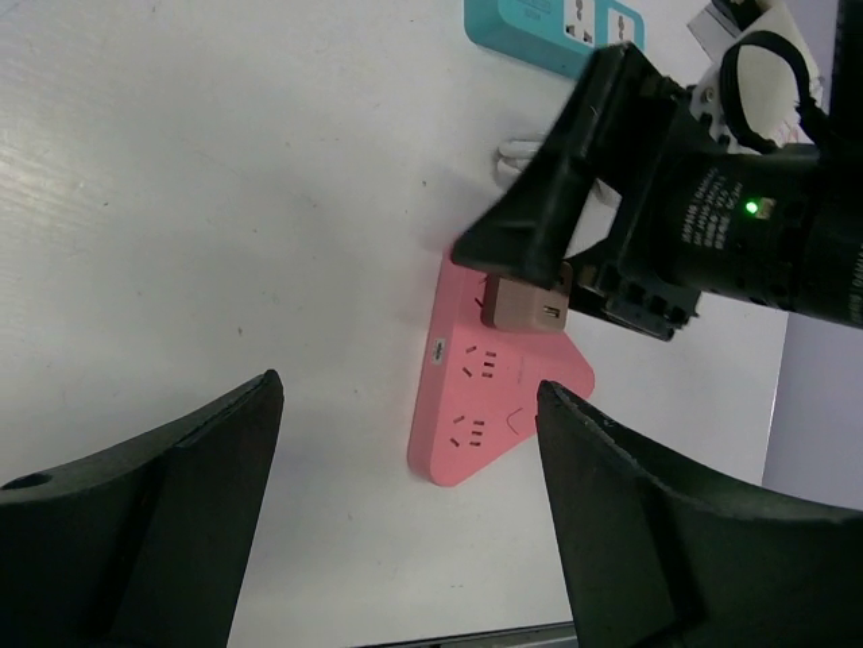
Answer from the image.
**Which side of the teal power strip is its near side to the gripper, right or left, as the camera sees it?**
left

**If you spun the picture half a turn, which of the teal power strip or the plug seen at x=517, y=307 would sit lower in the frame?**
the teal power strip

